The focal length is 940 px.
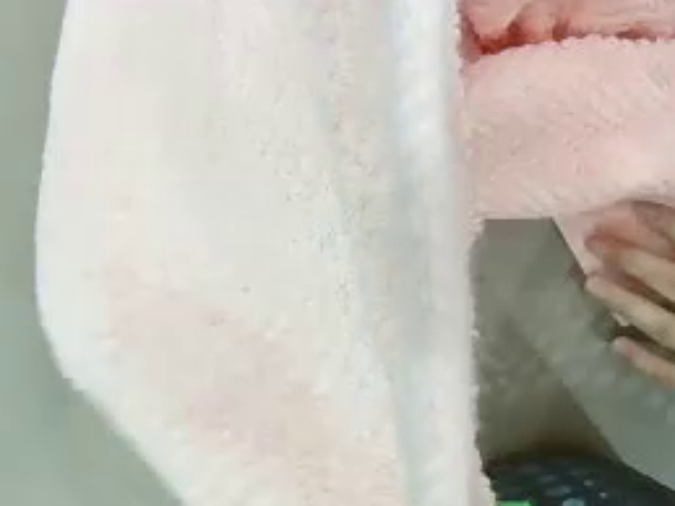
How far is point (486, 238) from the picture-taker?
0.524 meters

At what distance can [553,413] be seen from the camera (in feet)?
1.805

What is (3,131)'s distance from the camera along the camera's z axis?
18.55 inches

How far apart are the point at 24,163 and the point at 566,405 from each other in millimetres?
340

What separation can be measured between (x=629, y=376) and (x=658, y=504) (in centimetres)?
14.1

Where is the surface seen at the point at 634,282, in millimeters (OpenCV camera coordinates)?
(164, 15, 504)

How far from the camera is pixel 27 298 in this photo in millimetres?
487

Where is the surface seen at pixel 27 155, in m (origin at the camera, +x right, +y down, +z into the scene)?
(-0.162, -0.052, 0.475)

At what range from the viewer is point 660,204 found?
0.491 meters

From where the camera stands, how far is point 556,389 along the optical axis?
1.796 ft

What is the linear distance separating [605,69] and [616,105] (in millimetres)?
19

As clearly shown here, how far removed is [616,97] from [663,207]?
0.244 feet

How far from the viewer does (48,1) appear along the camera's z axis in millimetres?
463

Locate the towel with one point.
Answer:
[256,202]

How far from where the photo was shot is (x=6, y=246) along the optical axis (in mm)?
481
